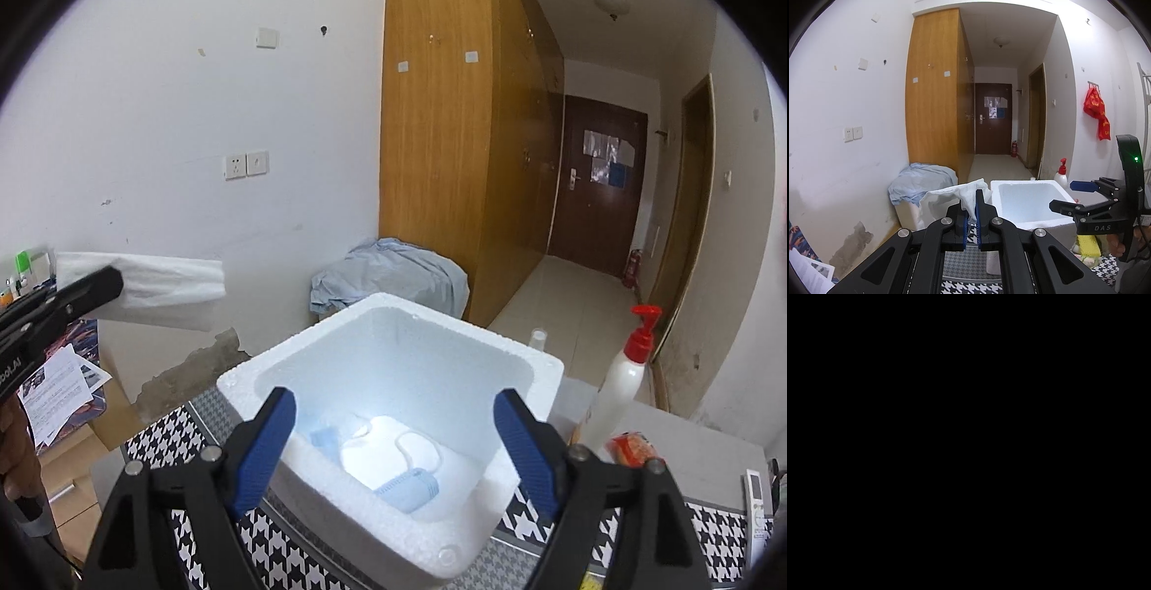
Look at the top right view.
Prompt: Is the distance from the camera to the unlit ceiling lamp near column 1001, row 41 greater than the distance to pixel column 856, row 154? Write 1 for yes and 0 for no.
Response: 1

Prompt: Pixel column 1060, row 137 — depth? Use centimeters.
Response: Approx. 149.5 centimeters.

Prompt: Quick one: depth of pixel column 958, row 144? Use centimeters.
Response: Approx. 147.4 centimeters.

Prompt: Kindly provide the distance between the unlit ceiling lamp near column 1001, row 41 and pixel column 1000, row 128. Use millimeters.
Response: Approx. 2337 millimeters.

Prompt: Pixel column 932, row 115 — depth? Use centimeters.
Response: Approx. 135.4 centimeters.

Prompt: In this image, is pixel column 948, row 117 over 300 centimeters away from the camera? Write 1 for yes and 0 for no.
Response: 0

